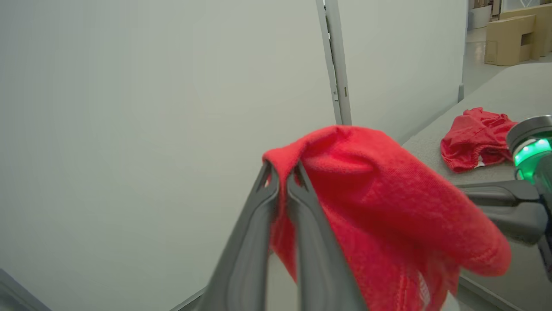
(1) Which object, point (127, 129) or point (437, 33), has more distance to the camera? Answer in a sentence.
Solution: Point (437, 33) is the more distant one.
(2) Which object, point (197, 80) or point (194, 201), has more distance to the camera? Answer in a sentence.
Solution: Point (194, 201) is the more distant one.
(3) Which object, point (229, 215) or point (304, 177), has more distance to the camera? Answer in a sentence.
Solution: Point (229, 215) is the more distant one.
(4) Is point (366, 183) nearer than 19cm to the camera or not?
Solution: yes
